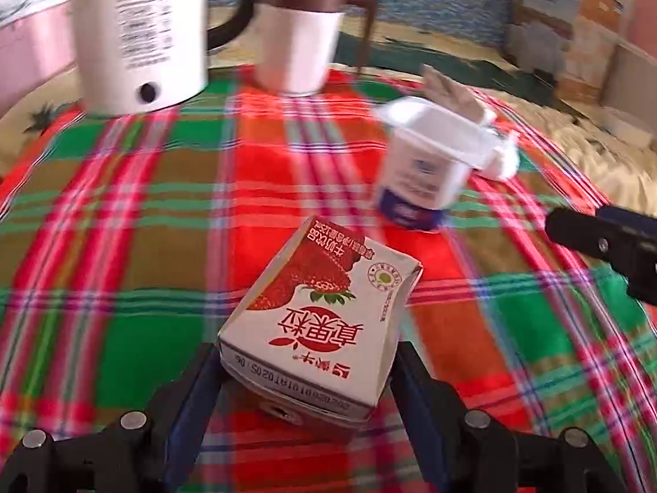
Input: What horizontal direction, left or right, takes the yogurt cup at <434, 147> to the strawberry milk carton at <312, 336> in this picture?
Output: left
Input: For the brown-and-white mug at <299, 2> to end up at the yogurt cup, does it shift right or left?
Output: right
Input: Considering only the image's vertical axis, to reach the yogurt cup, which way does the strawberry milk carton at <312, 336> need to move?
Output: up
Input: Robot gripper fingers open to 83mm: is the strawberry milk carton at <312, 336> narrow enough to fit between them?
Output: yes
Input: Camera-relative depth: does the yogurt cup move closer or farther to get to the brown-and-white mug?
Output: farther
